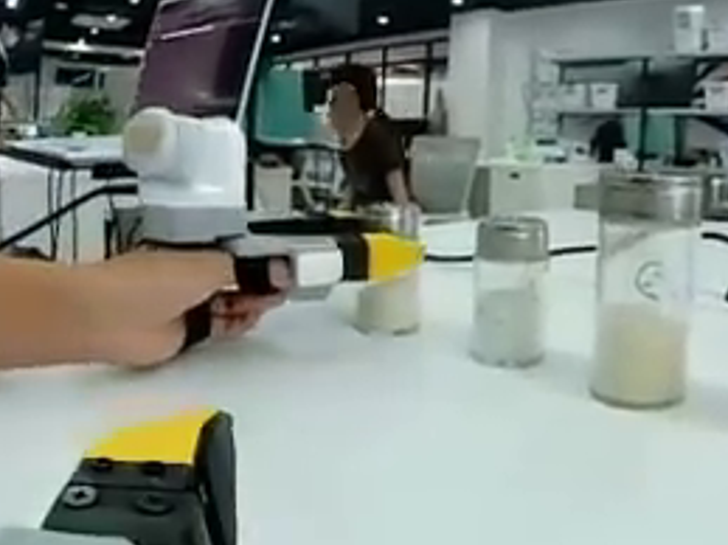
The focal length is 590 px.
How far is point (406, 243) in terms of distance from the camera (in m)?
0.393

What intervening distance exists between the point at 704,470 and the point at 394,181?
221.8 cm

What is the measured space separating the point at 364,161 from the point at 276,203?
1.301 ft

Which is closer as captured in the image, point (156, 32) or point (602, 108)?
point (156, 32)

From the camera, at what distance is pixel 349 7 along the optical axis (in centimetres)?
200.1

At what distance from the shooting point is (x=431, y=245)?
2.583ft

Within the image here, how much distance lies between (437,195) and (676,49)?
3412 millimetres

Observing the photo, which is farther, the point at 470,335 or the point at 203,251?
the point at 470,335

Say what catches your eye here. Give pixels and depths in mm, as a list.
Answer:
- small bottle (392, 296): 419 mm

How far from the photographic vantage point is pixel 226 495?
117 millimetres

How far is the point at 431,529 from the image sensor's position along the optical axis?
0.204 meters

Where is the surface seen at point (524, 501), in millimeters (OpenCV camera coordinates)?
(56, 92, 216)

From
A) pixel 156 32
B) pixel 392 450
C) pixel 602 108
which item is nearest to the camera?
pixel 392 450

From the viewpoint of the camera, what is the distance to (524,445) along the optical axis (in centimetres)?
26.3

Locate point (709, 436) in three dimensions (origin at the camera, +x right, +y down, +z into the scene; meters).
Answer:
(0.155, 0.086, 0.241)

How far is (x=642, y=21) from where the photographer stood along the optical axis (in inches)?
188.02

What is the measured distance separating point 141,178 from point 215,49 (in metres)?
0.549

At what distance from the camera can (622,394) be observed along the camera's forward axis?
28.4 cm
